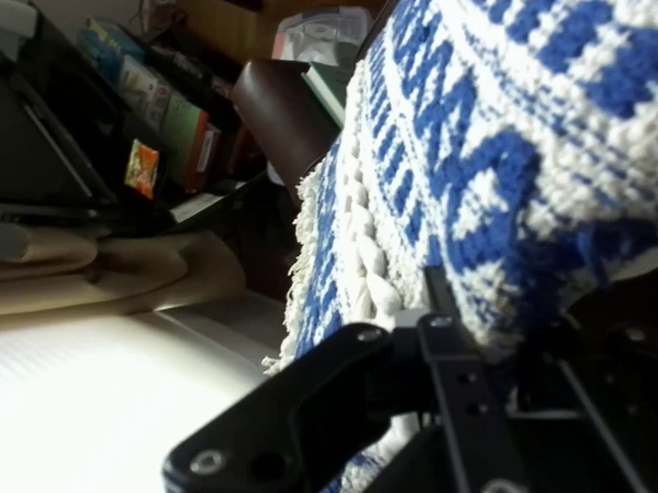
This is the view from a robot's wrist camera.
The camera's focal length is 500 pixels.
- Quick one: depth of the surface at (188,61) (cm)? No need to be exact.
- Maybe 179cm.
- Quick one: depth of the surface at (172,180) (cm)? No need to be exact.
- Maybe 147cm.
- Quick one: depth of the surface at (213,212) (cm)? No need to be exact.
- Maybe 147cm.
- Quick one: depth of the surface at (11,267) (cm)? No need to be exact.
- Maybe 107cm.
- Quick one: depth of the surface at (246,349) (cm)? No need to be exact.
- Maybe 118cm.
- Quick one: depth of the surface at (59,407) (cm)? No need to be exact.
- Maybe 81cm.
